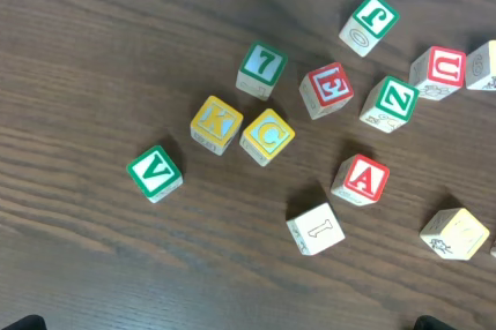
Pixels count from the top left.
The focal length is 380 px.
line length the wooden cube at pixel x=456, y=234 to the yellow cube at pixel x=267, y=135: 163 millimeters
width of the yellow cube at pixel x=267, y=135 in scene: 37 millimeters
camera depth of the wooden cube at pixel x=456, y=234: 285 millimeters
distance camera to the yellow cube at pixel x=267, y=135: 283 millimeters
